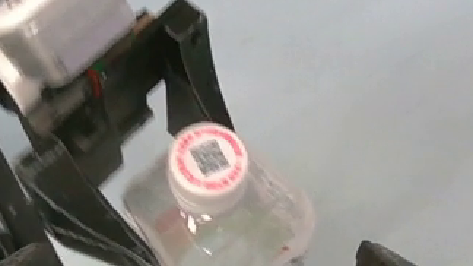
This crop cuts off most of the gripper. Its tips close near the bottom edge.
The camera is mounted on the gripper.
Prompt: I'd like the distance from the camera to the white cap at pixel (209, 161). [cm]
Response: 20.4 cm

